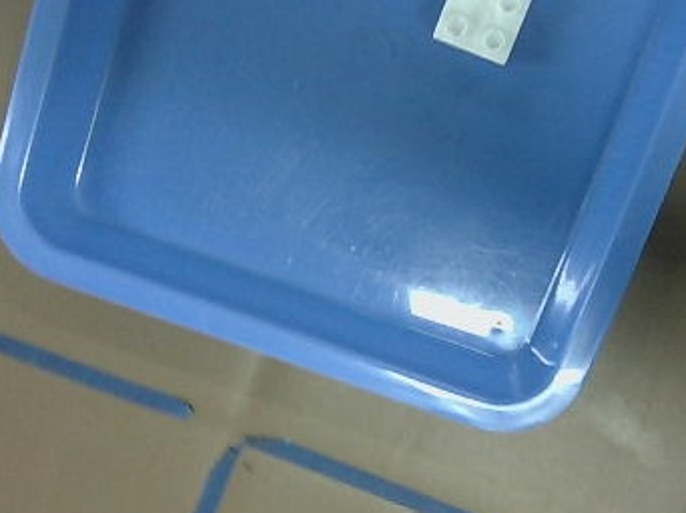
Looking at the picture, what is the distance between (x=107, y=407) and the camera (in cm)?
49.2

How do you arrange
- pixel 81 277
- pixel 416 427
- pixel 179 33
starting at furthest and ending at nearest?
pixel 416 427 > pixel 179 33 > pixel 81 277

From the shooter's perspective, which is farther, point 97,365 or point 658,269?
point 97,365

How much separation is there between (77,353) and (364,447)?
0.152 m

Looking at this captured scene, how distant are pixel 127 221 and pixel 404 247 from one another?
0.133m

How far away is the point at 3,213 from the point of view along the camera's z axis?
15.85 inches

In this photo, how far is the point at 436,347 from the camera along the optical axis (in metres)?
0.427

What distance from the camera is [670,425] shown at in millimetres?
444

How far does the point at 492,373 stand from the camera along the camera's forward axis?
1.363 ft

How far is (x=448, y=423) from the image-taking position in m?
0.464

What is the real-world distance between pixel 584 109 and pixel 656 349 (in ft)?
0.400

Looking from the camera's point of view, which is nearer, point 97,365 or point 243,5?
point 243,5

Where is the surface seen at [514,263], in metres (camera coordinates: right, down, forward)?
(0.081, 0.003, 0.436)

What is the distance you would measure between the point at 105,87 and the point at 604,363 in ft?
0.892

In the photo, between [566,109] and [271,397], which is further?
[271,397]

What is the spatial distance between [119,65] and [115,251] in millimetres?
90

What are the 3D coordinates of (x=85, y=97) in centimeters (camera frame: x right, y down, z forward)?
(-11.8, -7.4, 44.1)

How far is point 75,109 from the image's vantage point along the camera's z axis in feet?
1.433

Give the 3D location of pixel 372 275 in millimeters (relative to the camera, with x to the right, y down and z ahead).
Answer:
(14, 9, 449)

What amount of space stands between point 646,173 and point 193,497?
0.928ft

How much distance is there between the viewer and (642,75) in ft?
1.319

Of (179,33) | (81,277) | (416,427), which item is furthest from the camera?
(416,427)

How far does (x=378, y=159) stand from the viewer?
0.435m
